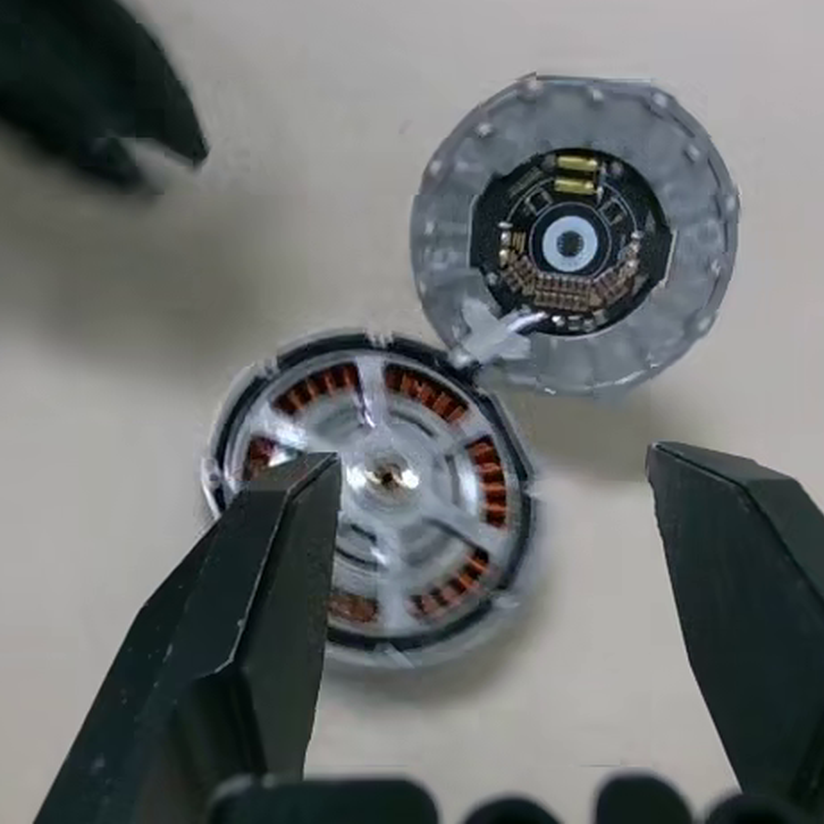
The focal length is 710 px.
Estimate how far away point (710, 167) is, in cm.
18.2
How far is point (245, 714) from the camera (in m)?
0.064
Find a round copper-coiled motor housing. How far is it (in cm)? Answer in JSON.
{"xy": [374, 496], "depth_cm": 19.5}
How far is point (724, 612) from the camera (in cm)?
7.9
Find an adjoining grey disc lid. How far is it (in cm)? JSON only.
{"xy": [572, 235], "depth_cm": 19.1}
